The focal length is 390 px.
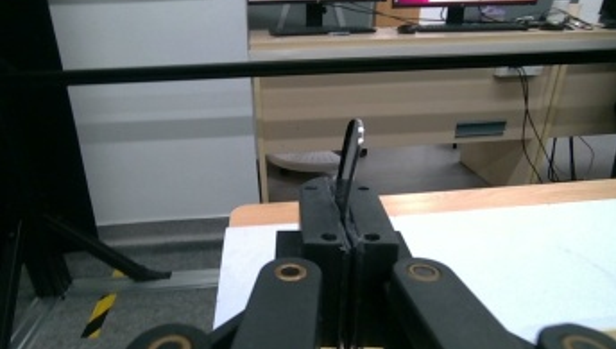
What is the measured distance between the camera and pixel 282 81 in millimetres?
1402

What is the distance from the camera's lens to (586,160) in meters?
1.766

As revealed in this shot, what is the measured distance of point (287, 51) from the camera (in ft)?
4.337

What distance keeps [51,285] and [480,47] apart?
1.599 m

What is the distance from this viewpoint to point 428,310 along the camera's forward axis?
0.204 feet

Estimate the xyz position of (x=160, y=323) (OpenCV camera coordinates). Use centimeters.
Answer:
(-43.4, 43.6, 110.9)

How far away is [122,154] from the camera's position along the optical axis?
54.08 inches

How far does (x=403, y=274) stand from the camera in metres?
0.072

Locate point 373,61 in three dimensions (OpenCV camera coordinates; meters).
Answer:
(0.182, -0.315, 1.106)

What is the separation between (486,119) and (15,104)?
1600 millimetres

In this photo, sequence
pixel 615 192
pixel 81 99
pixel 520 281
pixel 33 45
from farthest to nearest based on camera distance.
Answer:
pixel 81 99
pixel 33 45
pixel 615 192
pixel 520 281

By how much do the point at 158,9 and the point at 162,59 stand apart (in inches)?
5.98

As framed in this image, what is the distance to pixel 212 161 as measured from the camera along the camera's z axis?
1.437 meters

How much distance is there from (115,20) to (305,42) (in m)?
0.614

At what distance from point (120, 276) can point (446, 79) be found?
4.521 feet

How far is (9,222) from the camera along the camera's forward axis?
3.476ft

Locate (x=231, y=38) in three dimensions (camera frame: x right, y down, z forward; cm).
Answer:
(-25.2, -44.8, 128.5)

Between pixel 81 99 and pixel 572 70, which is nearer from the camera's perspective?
pixel 81 99

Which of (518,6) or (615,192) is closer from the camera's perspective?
(615,192)

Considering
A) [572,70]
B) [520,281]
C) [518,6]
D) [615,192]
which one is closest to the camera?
[520,281]

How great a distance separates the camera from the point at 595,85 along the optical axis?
5.243ft

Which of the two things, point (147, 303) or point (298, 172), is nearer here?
point (147, 303)

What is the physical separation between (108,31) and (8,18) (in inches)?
11.24
